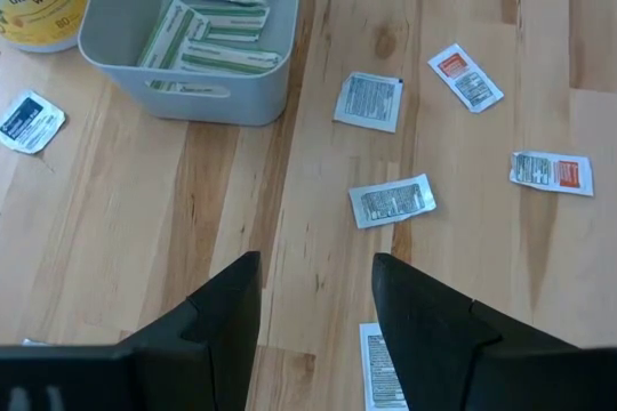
(1) Operator question: is the small white packet located at 454,66 on the right of the gripper?
Solution: yes
(2) How far is it, along the gripper's heading, from the fingertips to the small white packet located at 454,66?
Solution: Something like 239 mm.
(3) How big a vertical shift, in the gripper's frame, aims the gripper at the small white packet located at 454,66?
Solution: A correction of 62 mm up.
